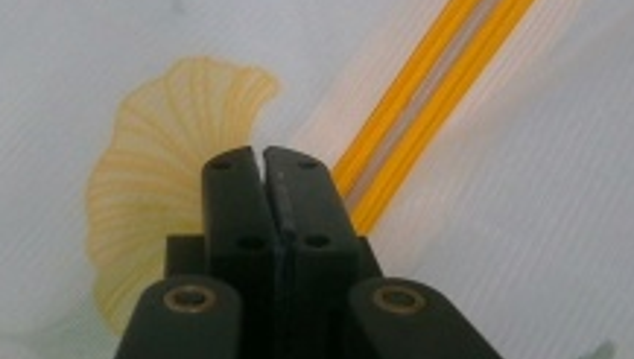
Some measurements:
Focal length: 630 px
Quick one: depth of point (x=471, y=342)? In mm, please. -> Maybe 69 millimetres.
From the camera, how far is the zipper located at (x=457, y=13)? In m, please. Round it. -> Around 0.13 metres.
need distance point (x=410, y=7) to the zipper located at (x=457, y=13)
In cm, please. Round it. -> They're about 1 centimetre apart.
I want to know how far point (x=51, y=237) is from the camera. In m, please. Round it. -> It's roughly 0.10 metres from the lens.
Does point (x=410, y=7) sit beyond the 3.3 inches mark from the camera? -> yes
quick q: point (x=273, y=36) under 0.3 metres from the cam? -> yes
